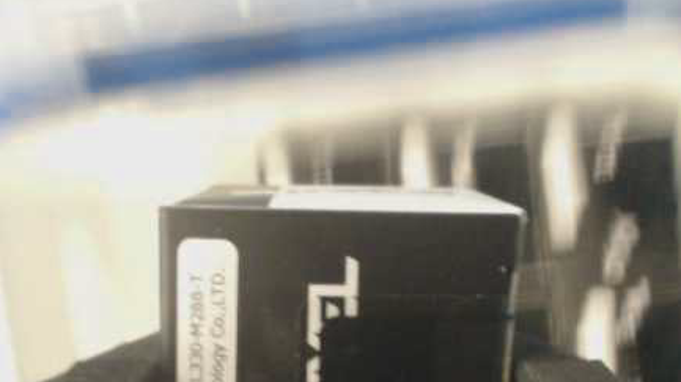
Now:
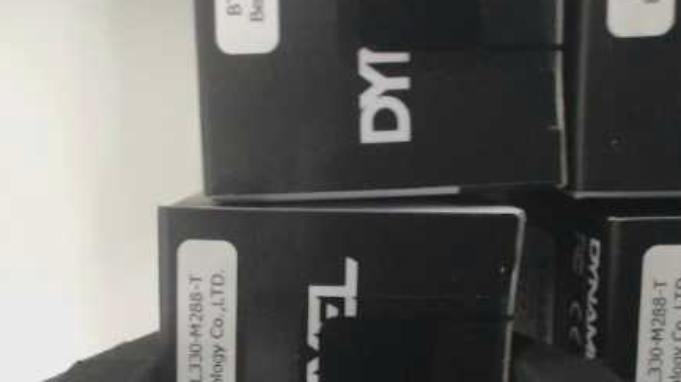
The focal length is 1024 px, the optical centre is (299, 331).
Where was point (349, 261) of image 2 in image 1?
moved
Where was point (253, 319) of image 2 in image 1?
moved
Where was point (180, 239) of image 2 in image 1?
moved
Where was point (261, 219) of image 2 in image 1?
moved
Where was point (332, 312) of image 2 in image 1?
moved
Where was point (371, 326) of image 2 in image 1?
moved
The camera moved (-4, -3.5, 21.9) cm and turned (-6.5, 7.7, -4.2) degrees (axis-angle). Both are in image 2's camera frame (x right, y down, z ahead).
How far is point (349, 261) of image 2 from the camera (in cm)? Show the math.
Match in image 1: it moved, so can't triangulate
Estimated depth ≈ 13.5 cm
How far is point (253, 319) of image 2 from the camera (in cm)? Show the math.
Match in image 1: it moved, so can't triangulate
Estimated depth ≈ 13.8 cm
